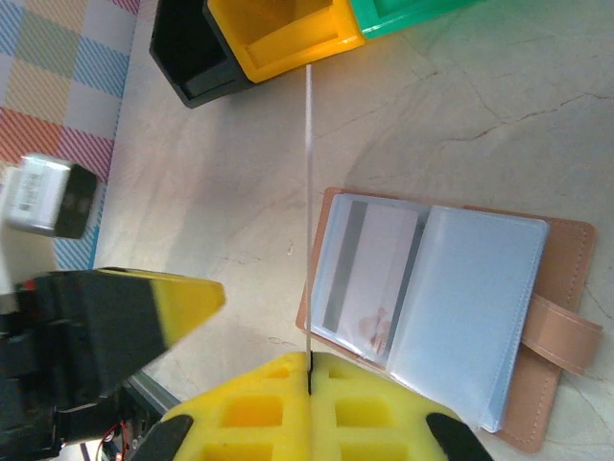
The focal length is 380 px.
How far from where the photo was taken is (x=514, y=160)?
0.189 m

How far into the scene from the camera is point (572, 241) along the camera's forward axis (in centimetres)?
16.6

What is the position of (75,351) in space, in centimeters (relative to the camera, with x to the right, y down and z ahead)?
(-10.8, 5.7, 17.8)

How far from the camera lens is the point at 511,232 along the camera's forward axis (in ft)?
0.552

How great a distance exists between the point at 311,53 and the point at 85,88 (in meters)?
0.624

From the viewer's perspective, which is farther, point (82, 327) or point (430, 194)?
point (430, 194)

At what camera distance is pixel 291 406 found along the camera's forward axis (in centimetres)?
6.7

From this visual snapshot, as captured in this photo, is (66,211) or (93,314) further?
(66,211)

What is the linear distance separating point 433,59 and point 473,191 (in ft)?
0.299

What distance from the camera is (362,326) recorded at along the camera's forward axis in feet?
0.746

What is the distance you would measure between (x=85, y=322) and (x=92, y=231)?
63.6 centimetres

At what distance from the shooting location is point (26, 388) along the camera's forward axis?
16.5 centimetres

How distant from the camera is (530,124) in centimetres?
18.6

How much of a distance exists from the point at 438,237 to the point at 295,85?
7.91 inches

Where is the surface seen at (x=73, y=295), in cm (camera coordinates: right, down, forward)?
(-10.9, 3.0, 17.7)

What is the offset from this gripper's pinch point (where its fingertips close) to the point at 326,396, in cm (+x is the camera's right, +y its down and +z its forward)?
(0.3, -0.4, -2.3)

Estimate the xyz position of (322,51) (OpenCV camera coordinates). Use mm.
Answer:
(14, -125, 261)

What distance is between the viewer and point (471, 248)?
0.181 metres

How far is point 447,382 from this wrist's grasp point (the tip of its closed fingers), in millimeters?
116

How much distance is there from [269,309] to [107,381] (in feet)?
0.482

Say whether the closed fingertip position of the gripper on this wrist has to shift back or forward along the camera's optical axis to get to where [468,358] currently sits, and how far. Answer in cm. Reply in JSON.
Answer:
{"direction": "forward", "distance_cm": 8.1}

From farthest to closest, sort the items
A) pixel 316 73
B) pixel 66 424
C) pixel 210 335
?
pixel 66 424
pixel 210 335
pixel 316 73

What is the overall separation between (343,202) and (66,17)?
0.729 meters

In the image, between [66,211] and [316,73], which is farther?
[316,73]

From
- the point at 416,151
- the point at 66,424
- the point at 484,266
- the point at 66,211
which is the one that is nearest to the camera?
the point at 484,266

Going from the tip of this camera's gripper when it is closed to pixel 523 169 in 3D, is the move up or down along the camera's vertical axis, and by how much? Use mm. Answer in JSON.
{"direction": "up", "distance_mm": 66}

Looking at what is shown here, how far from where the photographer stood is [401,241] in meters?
0.217
